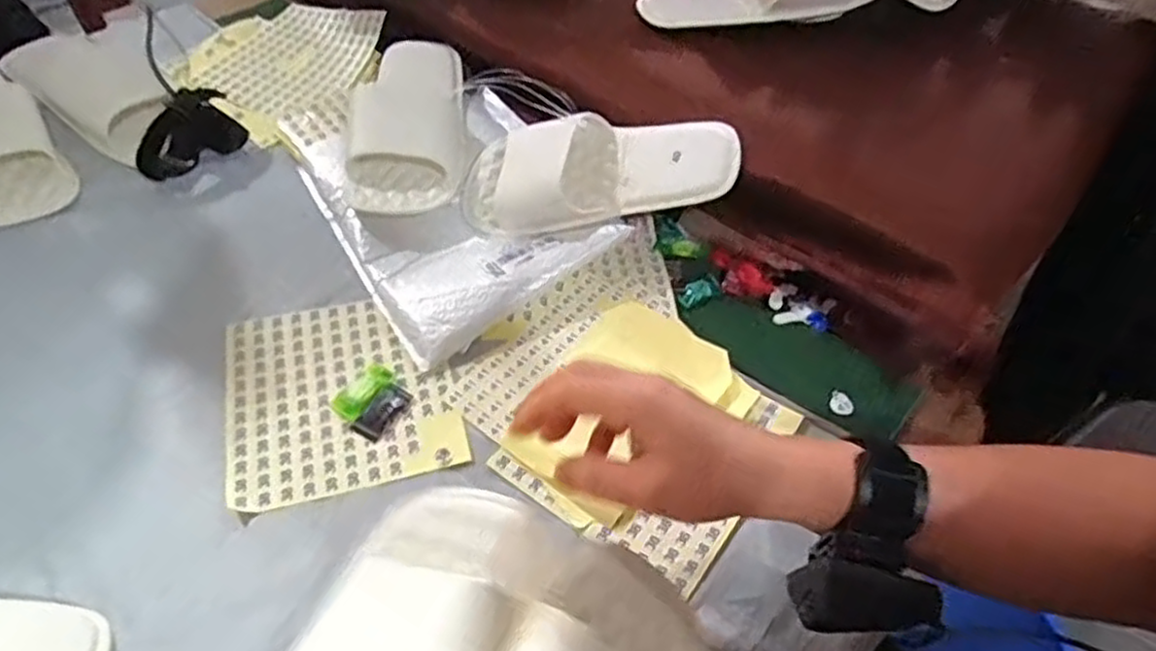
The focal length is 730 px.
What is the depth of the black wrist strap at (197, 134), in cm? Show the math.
Opposite edges: (137, 169), (240, 123)
Real size parallel to the image plane ≈ 10.6 cm
Apparent size = √((240 − 137)² + (169 − 123)²) = 113 px
Distance = focal length × real size ÷ apparent size = 730 × 10.6 ÷ 113 = 68.5 cm
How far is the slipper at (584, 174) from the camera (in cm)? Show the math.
Opposite edges: (462, 197), (740, 142)
Real size parallel to the image plane ≈ 23.4 cm
Apparent size = √((740 − 462)² + (197 − 142)²) = 283 px
Distance = focal length × real size ÷ apparent size = 730 × 23.4 ÷ 283 = 60.4 cm
